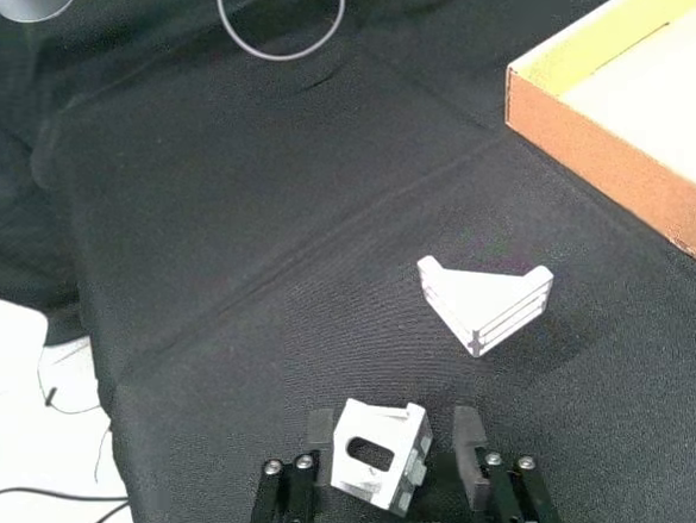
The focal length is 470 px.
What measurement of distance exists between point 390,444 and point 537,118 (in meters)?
0.184

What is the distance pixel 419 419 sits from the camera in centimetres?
15.9

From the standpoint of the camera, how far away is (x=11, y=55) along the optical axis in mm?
750

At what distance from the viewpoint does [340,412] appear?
21.0 centimetres

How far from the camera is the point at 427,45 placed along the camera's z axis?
0.335m

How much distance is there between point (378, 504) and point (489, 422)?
0.064 metres

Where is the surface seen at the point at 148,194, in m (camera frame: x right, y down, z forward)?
(-0.133, -0.044, 0.315)

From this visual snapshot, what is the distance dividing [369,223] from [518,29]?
18.9cm

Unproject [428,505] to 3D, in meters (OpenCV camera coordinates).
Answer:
(0.032, 0.097, 0.183)

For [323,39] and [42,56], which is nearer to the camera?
[323,39]

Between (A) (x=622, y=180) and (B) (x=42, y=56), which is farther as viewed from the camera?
(B) (x=42, y=56)

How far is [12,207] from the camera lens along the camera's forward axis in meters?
0.896

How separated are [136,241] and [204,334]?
8.9 cm

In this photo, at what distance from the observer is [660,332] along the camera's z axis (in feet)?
0.645

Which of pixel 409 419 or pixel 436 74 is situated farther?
pixel 436 74

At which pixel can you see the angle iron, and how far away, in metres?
(380, 450), 0.198 metres

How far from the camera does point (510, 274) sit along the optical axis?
0.227 metres

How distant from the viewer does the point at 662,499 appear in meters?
0.167
